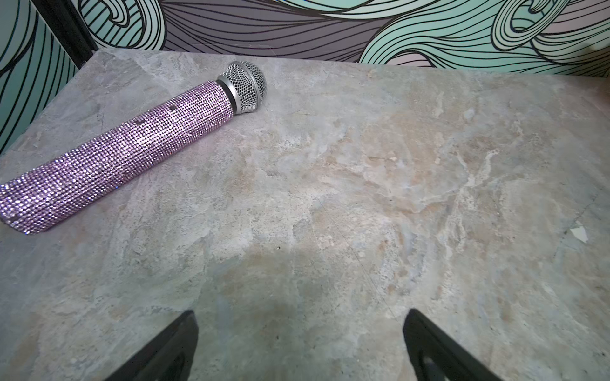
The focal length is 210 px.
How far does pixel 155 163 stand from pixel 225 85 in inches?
3.95

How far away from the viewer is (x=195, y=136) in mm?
214

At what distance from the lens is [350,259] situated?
0.177 m

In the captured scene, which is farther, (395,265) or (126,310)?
(395,265)

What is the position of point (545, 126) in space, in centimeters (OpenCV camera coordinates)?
(36.0, -9.6, 31.4)

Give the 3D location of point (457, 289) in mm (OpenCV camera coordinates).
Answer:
(125, 70, 171)

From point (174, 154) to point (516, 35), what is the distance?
23.47 inches

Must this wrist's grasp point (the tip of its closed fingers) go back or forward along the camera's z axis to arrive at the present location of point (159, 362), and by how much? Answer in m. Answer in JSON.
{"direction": "back", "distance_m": 0.027}

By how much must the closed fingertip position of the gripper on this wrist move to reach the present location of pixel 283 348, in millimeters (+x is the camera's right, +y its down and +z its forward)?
(-10, 42, 46)

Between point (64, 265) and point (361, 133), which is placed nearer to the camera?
point (64, 265)

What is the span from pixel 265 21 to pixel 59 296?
1.281 ft

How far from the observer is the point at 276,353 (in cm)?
13.8

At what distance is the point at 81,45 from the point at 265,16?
278 mm

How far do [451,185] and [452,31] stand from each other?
31.3cm

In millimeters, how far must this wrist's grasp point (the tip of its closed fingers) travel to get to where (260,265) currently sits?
79

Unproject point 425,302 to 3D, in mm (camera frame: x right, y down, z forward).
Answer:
(96, 76, 164)

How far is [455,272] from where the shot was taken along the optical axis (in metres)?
0.179

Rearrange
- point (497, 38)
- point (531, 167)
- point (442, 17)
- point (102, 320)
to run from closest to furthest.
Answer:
1. point (102, 320)
2. point (531, 167)
3. point (442, 17)
4. point (497, 38)

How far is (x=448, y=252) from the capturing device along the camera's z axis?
188 millimetres

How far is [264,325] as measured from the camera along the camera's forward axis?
0.146 m

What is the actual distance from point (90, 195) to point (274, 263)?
0.156 meters

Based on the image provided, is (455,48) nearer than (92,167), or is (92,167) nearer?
(92,167)

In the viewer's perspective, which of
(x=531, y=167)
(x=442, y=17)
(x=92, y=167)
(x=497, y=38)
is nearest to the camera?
(x=92, y=167)

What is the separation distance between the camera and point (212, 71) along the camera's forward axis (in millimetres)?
309

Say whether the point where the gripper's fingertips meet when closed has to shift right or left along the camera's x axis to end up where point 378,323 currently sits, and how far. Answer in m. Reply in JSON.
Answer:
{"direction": "right", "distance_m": 0.057}

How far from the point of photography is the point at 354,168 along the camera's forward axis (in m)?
0.232

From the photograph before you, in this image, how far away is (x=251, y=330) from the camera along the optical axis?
0.144 m
